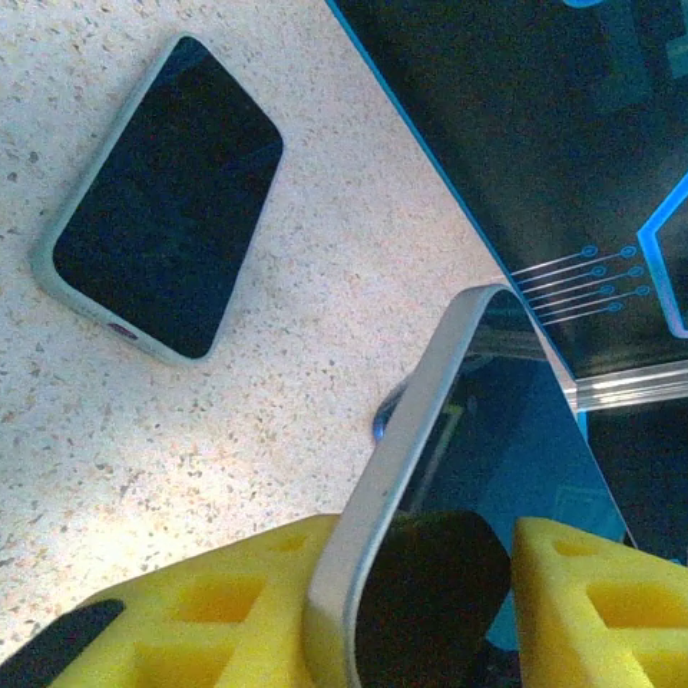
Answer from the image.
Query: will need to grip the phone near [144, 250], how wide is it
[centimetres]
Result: 7.1 cm
